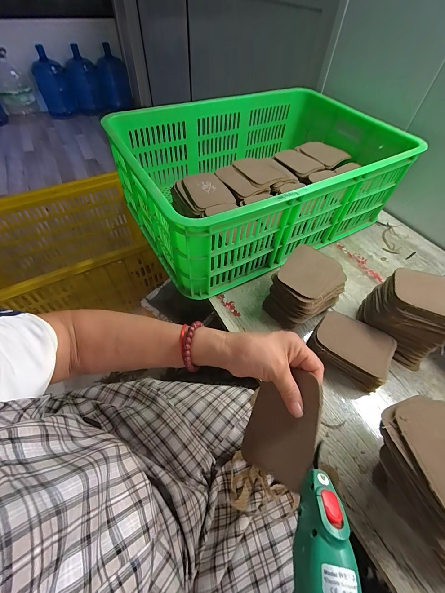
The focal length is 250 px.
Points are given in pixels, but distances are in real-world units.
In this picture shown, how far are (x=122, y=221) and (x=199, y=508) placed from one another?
50.65 inches

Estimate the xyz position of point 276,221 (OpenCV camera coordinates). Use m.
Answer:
(0.098, -0.138, 0.463)

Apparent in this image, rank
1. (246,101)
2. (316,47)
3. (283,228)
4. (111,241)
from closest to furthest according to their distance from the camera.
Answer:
(283,228) < (246,101) < (316,47) < (111,241)

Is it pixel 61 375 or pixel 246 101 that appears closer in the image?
pixel 61 375

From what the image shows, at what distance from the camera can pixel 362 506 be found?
12.98 inches

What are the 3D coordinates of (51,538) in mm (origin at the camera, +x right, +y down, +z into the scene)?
(-90, 127, 133)

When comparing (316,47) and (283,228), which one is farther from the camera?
(316,47)

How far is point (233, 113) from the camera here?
2.331 feet

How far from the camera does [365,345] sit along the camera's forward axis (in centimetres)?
42.0

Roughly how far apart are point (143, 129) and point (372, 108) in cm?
88.2

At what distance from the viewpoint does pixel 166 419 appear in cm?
37.4

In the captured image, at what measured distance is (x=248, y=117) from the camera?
0.739 m

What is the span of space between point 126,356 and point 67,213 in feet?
3.879

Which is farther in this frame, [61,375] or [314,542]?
[61,375]

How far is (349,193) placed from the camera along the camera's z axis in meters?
0.517

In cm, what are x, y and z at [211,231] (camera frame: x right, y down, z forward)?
(-1.7, -9.7, 37.6)

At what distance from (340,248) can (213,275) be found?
369 millimetres

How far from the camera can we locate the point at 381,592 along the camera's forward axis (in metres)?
0.653

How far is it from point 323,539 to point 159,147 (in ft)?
2.580

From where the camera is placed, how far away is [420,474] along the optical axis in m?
0.268

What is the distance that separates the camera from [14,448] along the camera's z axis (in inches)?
6.32

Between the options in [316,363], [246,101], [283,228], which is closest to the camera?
[316,363]

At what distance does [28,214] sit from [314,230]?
3.930 feet
